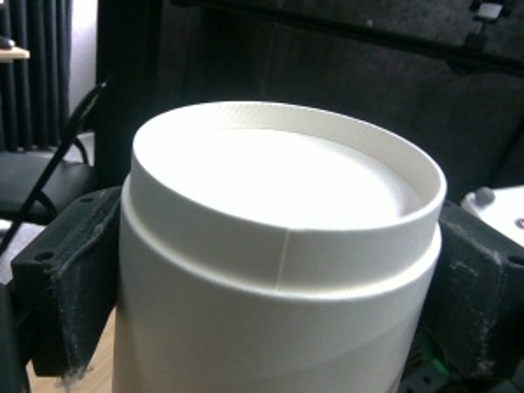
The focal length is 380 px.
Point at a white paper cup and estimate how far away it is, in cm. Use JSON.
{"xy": [243, 308], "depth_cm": 6.0}
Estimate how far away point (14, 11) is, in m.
1.898
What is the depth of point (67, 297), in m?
0.071
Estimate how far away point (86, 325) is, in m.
0.078
